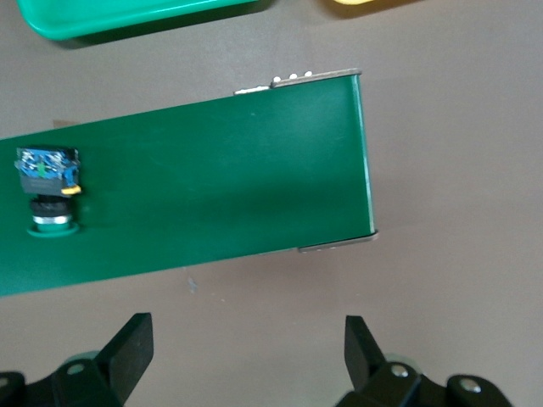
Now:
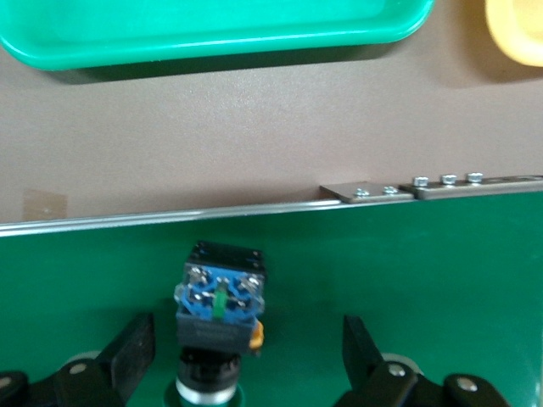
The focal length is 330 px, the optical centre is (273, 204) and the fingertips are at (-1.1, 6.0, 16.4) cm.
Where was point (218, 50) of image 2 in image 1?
[157, 16]
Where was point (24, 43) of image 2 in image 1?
[41, 23]
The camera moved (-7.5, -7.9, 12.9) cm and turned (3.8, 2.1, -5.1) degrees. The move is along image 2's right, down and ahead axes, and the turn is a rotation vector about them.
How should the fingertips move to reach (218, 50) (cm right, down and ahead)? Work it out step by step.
In image 1: (157, 16)
Lens distortion: small
Corrected for the turn = (157, 16) rotated by (-3.8, -2.1, 5.1) degrees = (164, 32)
Disparity in x = 164 - 218 = -54 px
Pixels from centre = 164 - 273 = -109 px
Depth = (focal length × move right - pixels from centre × move ahead) / disparity = (330 × (-7.5) - (-109) × 12.9) / (-54) = (-2475 - (-1406.1)) / (-54) = -1068.9 / (-54) = 19.8 cm
Right of the camera ≈ -3.3 cm
Down from the camera ≈ -9.4 cm
Offset = (right, down, depth) - fingertips = (-3.3, -9.4, 19.8) - (-1.1, 6.0, 16.4) = (-2.2, -15.4, 3.4) cm
Would the fingertips close on that exact spot? no
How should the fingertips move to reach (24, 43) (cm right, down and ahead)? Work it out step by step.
In image 1: (41, 23)
Lens distortion: small
Corrected for the turn = (41, 23) rotated by (-3.8, -2.1, 5.1) degrees = (47, 26)
Disparity in x = 47 - 24 = 23 px
Pixels from centre = 47 - 273 = -226 px
Depth = (focal length × move right - pixels from centre × move ahead) / disparity = (330 × (-7.5) - (-226) × 12.9) / 23 = (-2475 - (-2915.4)) / 23 = 440.4 / 23 = 19.1 cm
Right of the camera ≈ -14.6 cm
Down from the camera ≈ -9.5 cm
Offset = (right, down, depth) - fingertips = (-14.6, -9.5, 19.1) - (-1.1, 6.0, 16.4) = (-13.5, -15.5, 2.7) cm
Would the fingertips close on that exact spot? no
